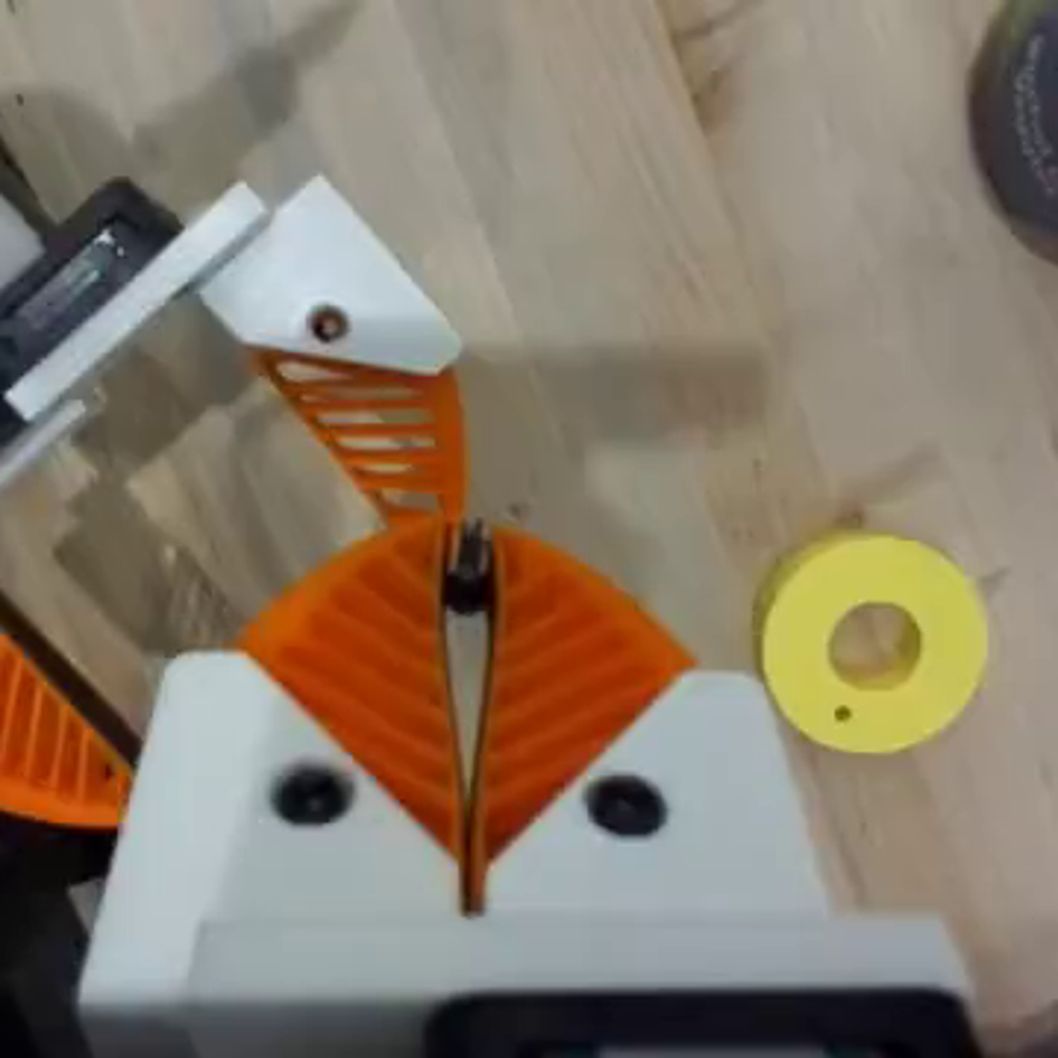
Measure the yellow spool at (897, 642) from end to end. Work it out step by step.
Real size: about 8.9 cm
Endpoints: (759, 642), (985, 642)
Size in pixels = 985 - 759 = 226 px
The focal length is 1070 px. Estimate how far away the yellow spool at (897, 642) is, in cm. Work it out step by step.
Depth = focal length * real size / size in pixels = 1070 * 8.9 / 226 = 42.1 cm
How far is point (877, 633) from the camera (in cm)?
43.9
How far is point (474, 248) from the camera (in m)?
0.422
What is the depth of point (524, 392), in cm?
42.9
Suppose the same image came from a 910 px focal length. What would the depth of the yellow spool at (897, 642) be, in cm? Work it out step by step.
Depth = focal length * real size / size in pixels = 910 * 8.9 / 226 = 35.8 cm
